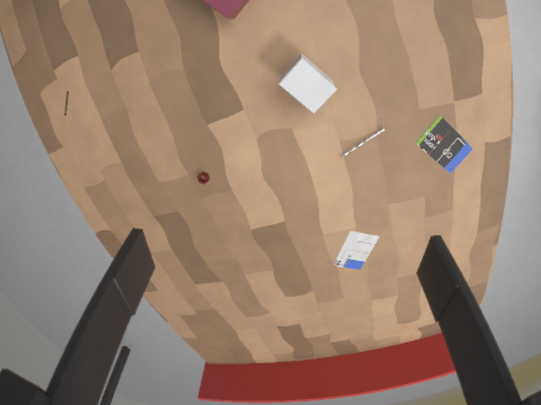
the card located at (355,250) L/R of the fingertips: right
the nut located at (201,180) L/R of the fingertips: left
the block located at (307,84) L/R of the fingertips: right
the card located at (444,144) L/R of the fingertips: right
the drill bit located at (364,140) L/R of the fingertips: right
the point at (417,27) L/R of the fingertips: right
